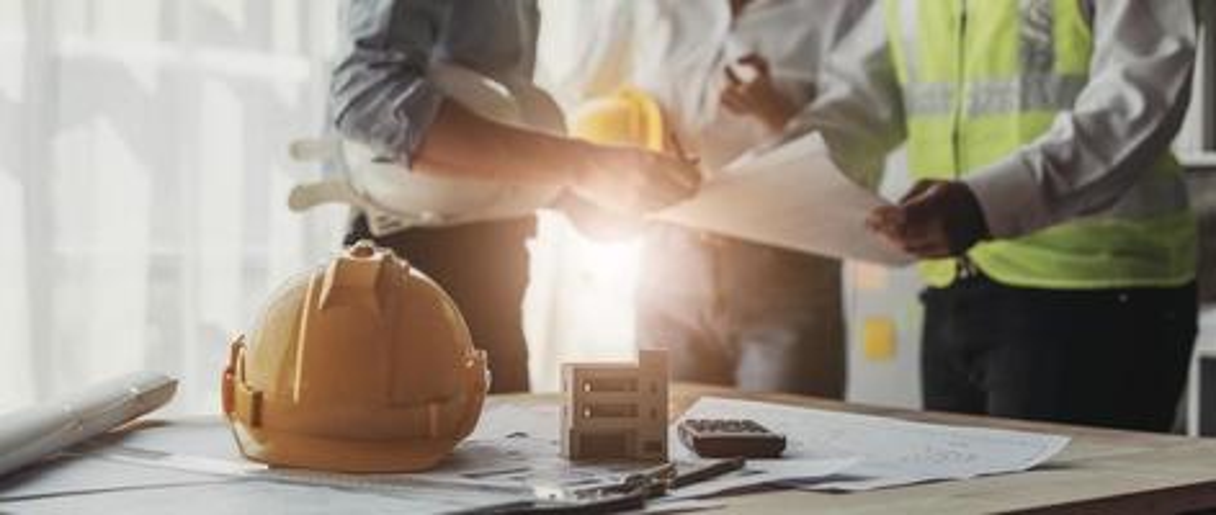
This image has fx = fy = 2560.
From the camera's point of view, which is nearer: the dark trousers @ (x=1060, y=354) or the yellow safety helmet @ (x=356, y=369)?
The yellow safety helmet.
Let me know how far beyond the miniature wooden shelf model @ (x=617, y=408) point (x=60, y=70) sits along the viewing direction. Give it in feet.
4.3 feet.
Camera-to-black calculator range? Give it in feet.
8.3 feet.
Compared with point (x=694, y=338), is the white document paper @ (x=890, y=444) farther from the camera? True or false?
False.
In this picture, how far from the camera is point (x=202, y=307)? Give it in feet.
13.3 feet.
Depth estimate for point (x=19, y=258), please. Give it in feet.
12.5 feet.
